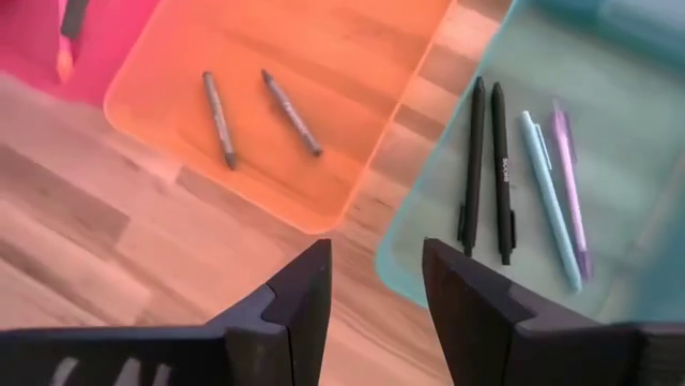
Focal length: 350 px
> For someone behind the camera facing the same way, is the pink bin near column 115, row 19 on their left-hand side?
yes
> Does the long dark pen near column 505, row 213 fall inside the left half of the frame?
no
